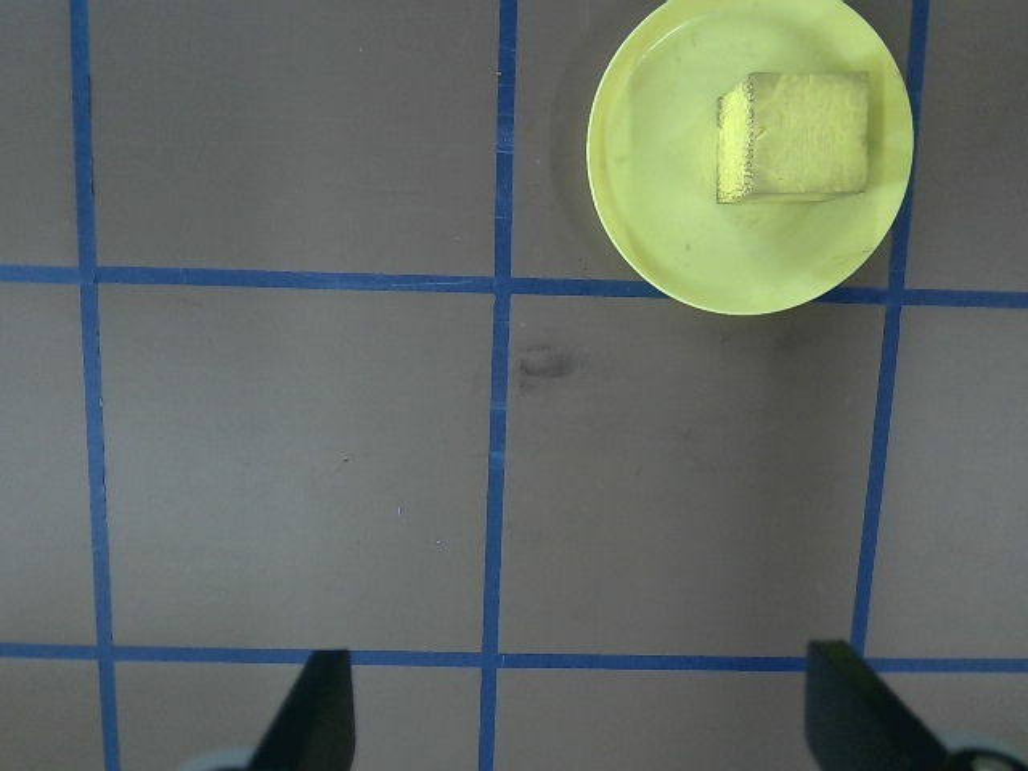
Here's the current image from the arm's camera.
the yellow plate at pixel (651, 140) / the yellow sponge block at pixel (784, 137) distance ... 7.9 centimetres.
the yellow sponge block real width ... 7.6 centimetres.
